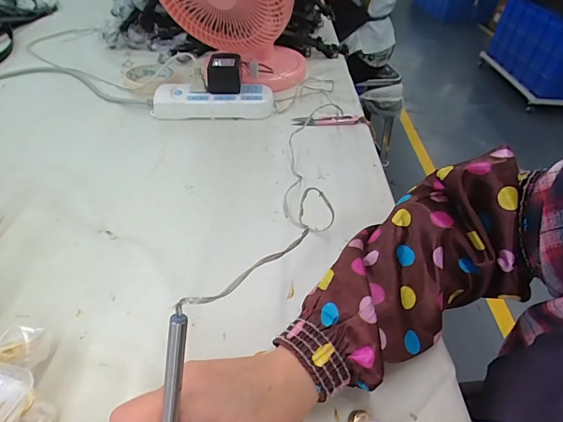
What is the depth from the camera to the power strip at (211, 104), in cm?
59.0
